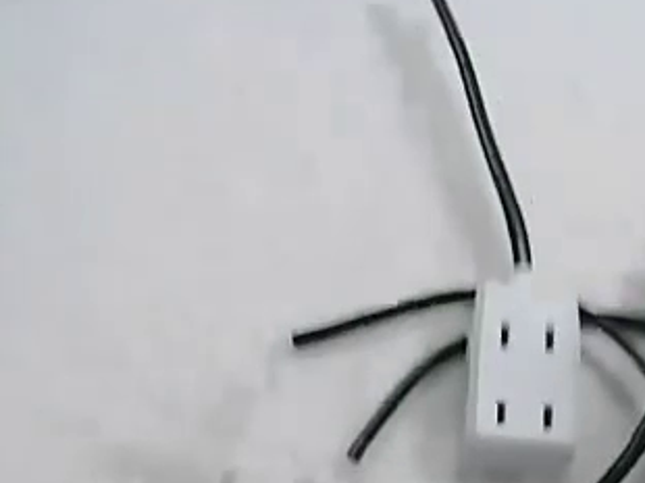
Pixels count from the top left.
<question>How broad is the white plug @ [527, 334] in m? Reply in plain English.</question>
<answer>I'd put it at 0.027 m.</answer>
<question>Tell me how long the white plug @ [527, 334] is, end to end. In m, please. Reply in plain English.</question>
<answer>0.052 m, roughly.</answer>
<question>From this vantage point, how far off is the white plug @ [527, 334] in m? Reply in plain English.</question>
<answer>The camera is 0.249 m from the white plug @ [527, 334].</answer>
